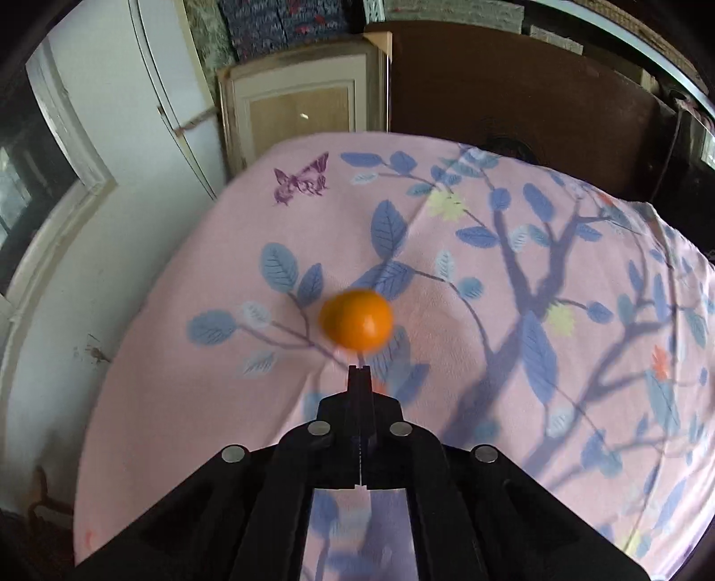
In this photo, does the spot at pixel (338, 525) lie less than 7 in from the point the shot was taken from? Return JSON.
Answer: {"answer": true}
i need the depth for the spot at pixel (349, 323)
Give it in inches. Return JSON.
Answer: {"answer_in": 5.2}
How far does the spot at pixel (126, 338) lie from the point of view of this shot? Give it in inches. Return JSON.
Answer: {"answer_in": 6.8}
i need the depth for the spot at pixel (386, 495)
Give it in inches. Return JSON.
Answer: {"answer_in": 4.4}
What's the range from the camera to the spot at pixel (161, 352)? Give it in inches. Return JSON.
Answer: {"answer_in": 6.2}
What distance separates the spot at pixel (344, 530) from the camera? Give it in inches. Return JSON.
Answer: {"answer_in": 4.0}
